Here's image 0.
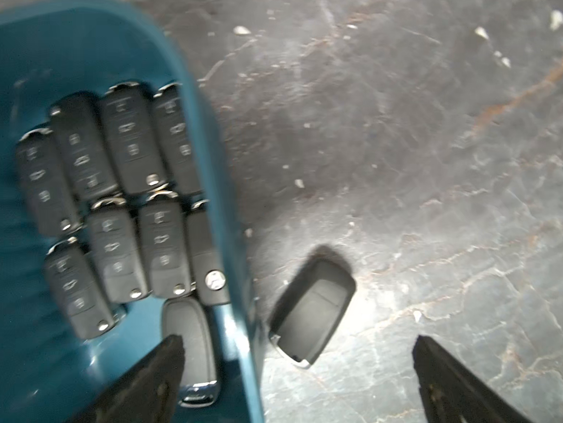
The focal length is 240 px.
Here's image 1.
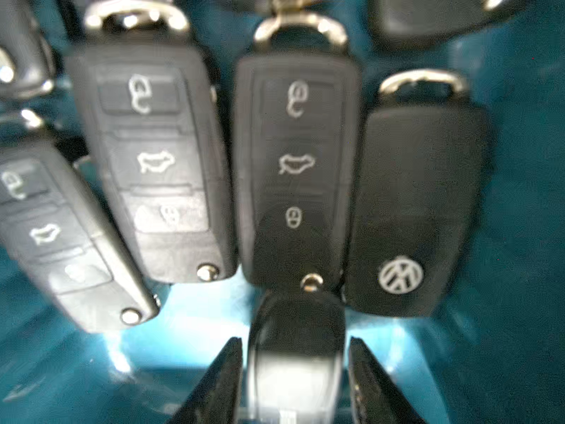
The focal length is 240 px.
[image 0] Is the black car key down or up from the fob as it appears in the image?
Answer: down
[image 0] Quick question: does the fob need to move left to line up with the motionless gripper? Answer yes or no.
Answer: no
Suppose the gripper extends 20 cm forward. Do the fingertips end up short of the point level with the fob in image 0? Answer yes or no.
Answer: no
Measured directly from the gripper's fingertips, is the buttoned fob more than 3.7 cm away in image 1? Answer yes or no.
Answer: yes
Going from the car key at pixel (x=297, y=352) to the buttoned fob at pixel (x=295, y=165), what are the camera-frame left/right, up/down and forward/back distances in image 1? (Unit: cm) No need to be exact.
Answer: 0 cm to the left, then 5 cm up, then 2 cm back
